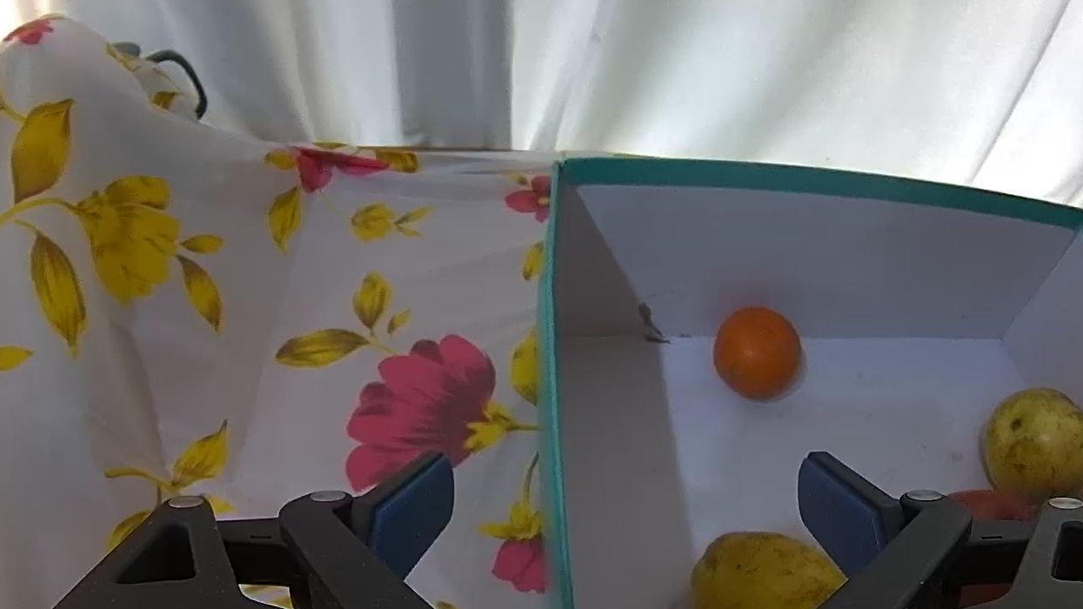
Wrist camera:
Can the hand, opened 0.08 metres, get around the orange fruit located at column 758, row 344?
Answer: Yes.
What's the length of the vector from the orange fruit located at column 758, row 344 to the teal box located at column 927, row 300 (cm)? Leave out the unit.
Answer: 11.1
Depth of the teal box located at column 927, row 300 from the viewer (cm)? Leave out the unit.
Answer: 32.6
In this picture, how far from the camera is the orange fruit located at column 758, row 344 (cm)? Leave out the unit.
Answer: 29.1
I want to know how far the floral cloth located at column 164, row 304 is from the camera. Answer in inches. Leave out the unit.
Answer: 9.7
